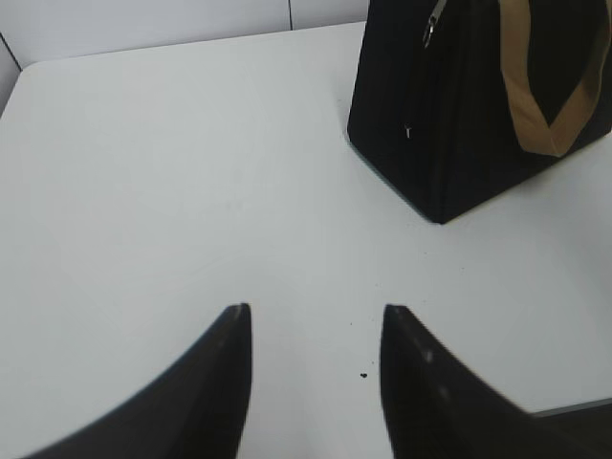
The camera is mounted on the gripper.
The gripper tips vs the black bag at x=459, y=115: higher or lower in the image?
Lower.
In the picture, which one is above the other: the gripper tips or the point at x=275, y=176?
The point at x=275, y=176.
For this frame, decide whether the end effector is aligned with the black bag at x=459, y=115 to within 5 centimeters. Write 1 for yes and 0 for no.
0
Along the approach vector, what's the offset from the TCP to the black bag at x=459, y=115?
9.8 inches.
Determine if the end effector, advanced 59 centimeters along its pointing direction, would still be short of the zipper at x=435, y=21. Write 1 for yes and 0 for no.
0
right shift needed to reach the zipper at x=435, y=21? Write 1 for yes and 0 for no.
1
